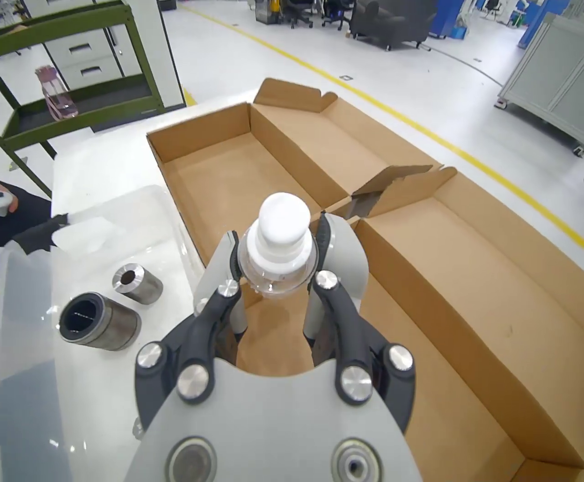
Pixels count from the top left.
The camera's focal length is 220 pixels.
> Along the viewing direction, how far away is pixel (417, 35)?
255.0 centimetres
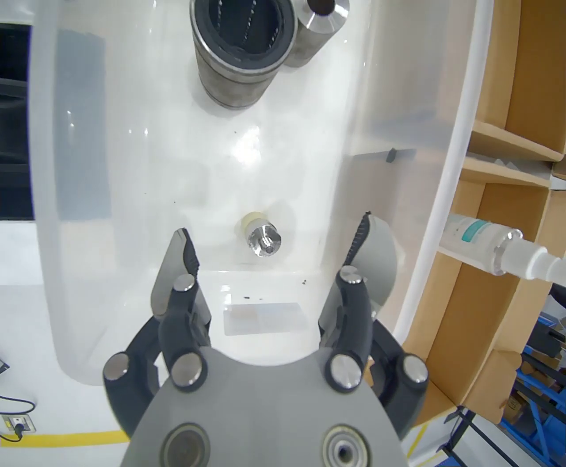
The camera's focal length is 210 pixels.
> Along the viewing direction, how far away is pixel (325, 123)?
18.6 centimetres
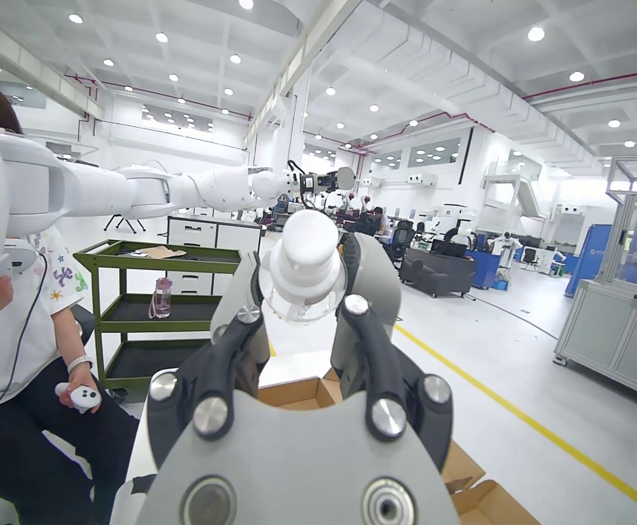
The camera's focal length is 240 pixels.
> Along the viewing direction, how far away is pixel (203, 35)?
371.6 centimetres
